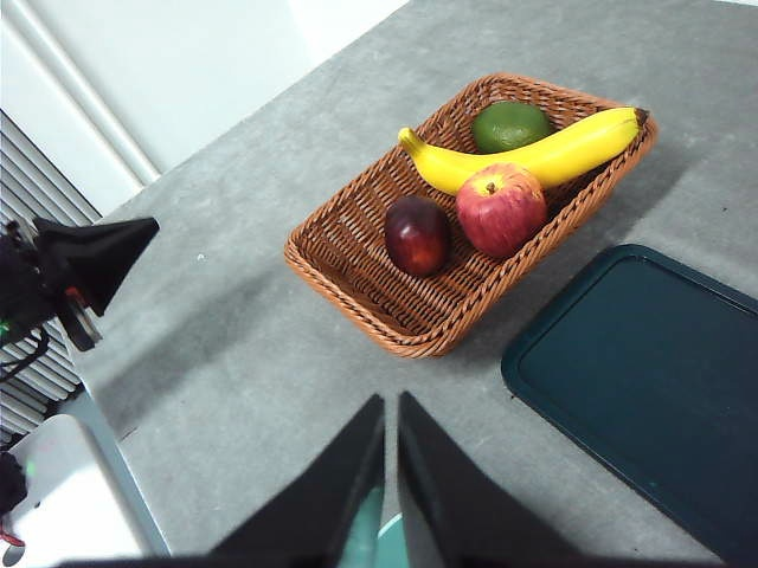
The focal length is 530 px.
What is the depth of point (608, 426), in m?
0.354
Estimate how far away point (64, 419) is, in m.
0.497
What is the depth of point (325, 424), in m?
0.418
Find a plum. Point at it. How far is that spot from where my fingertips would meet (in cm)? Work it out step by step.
Where the fingertips would meet: pixel (392, 410), depth ≈ 12.3 cm
Plum: pixel (417, 234), depth ≈ 42.5 cm
Forward = object depth - fingertip depth = 42.5 - 12.3 = 30.2 cm
Right of the fingertips ≈ 2.2 cm
Down from the fingertips ≈ -6.8 cm
Distance = √(forward² + right² + down²) = √(30.2² + 2.2² + (-6.8)²) = 31.0 cm
